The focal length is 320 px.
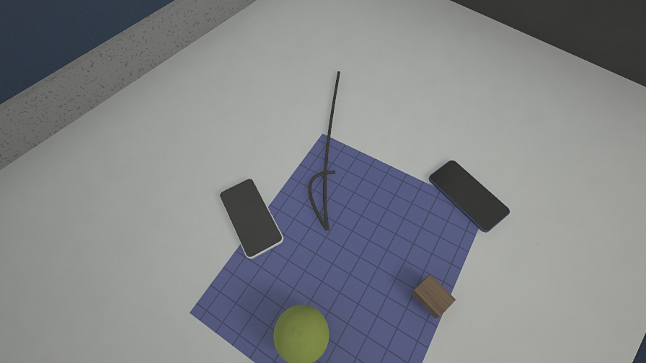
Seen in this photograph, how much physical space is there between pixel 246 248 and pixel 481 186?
1.503 feet

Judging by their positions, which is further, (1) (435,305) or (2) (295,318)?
(1) (435,305)

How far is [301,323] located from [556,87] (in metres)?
0.752

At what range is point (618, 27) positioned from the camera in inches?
27.07

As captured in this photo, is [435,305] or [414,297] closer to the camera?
[435,305]

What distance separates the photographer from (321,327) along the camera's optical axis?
46.9 cm

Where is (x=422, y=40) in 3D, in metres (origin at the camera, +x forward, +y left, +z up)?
(0.830, -0.256, 0.361)

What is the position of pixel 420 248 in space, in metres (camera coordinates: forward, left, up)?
(0.580, -0.175, -0.121)

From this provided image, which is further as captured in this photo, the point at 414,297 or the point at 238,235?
the point at 238,235

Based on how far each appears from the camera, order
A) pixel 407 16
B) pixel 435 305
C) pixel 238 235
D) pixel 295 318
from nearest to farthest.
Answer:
1. pixel 295 318
2. pixel 435 305
3. pixel 238 235
4. pixel 407 16

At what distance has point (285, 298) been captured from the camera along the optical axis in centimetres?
55.1

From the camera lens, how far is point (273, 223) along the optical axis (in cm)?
60.7

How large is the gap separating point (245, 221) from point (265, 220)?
0.126 feet

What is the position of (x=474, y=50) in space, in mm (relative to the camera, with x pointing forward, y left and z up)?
(805, -375, 325)

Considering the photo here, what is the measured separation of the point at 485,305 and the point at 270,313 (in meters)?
0.355

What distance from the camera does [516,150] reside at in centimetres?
66.5

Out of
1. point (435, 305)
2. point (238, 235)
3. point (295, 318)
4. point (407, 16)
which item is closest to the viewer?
point (295, 318)

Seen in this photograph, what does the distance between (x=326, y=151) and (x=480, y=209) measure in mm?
315

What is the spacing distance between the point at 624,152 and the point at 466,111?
0.310 meters

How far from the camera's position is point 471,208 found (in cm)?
60.2

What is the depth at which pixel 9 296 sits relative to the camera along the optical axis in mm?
576

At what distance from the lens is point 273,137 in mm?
711

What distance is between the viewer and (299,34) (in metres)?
0.864
